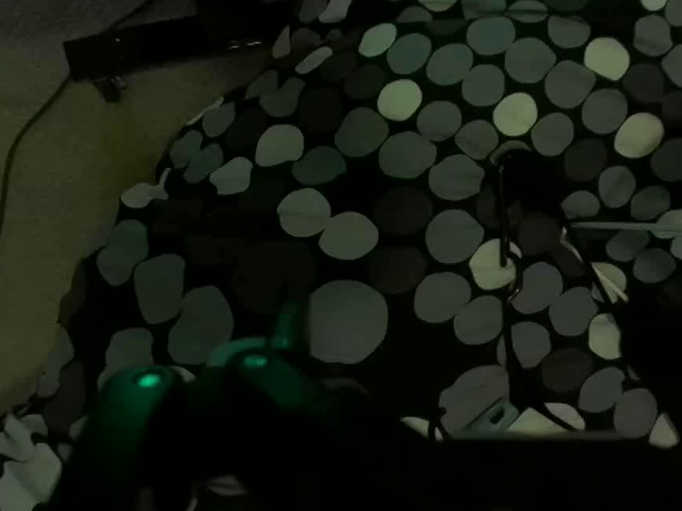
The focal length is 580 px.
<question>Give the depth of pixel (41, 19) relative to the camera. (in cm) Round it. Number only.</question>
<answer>125</answer>
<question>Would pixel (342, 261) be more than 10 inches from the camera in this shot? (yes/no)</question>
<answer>Yes</answer>
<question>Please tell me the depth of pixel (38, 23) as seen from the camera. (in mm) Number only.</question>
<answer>1250</answer>
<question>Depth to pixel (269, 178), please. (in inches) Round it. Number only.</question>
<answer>24</answer>
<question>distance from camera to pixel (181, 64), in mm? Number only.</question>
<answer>1272</answer>
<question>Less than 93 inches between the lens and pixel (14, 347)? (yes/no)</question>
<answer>Yes</answer>
